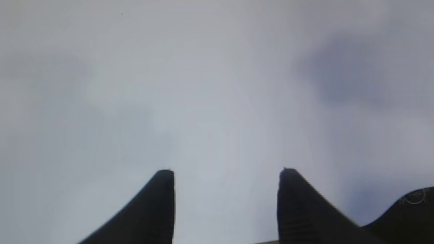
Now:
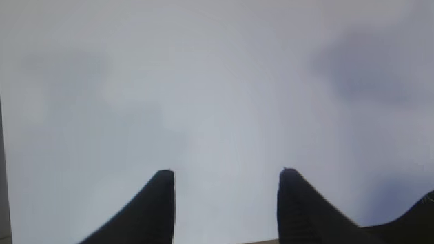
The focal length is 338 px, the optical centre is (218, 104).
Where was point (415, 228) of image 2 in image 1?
[392, 229]
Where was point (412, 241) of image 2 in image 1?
[391, 242]
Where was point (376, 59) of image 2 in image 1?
[355, 64]
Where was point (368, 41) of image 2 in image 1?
[347, 46]
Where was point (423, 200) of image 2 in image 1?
[400, 201]
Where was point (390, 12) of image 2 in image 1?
[368, 18]
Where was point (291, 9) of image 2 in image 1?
[272, 14]
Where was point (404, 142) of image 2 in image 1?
[382, 145]
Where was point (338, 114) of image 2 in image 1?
[318, 118]
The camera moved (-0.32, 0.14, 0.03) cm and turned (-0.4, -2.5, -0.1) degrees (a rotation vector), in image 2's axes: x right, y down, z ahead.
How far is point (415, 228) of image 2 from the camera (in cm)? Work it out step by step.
Same point in image 1: (392, 229)
Lens distortion: small
With the camera's turn undone = (392, 229) rotated by (0.4, 2.5, 0.1) degrees = (410, 230)
Disparity in x = 410 - 415 = -5 px, too small to triangulate
Estimated depth ≈ 30.6 cm
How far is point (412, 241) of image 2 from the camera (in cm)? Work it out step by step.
Same point in image 1: (391, 242)
Lens distortion: small
With the camera's turn undone = (391, 242) rotated by (0.4, 2.5, 0.1) degrees = (409, 243)
Disparity in x = 409 - 412 = -3 px, too small to triangulate
Estimated depth ≈ 30.5 cm
